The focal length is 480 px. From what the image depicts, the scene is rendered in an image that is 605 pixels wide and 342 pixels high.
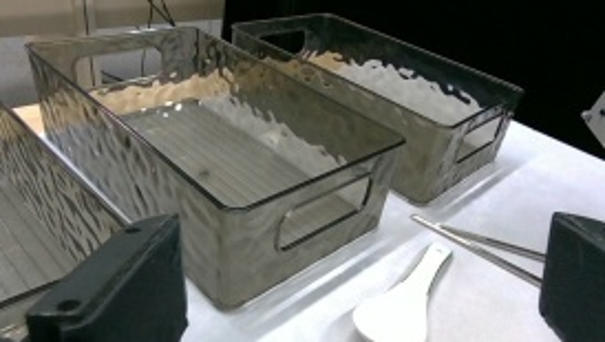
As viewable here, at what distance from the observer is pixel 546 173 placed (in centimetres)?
48.2

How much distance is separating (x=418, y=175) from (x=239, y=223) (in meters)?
0.195

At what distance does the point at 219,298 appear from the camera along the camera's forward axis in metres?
0.275

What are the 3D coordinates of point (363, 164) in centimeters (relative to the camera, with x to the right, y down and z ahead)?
(3.8, -0.4, 29.9)

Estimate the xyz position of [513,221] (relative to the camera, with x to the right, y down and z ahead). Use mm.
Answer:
(180, 43, 398)

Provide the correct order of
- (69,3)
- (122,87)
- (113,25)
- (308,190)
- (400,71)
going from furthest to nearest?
(113,25) → (69,3) → (400,71) → (122,87) → (308,190)

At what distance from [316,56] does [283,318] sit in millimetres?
407

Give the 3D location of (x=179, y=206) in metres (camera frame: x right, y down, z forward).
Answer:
(-0.068, 0.020, 0.272)

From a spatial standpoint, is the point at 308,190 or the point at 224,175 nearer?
the point at 308,190

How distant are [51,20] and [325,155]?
4.457 ft

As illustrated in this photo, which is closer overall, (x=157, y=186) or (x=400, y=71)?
(x=157, y=186)

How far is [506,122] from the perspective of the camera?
461 millimetres

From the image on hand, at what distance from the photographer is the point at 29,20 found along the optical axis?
4.618ft

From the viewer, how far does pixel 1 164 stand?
353 mm

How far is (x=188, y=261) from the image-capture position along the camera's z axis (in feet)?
0.943

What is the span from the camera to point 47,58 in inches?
15.56

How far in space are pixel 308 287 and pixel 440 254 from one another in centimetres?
10.1

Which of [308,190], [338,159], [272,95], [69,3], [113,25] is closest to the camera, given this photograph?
[308,190]

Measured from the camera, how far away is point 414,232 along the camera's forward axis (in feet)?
1.203

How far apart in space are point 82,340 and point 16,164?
11.99 inches

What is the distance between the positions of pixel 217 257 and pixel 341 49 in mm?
404

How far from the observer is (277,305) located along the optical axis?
287 mm

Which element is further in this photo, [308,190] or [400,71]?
[400,71]
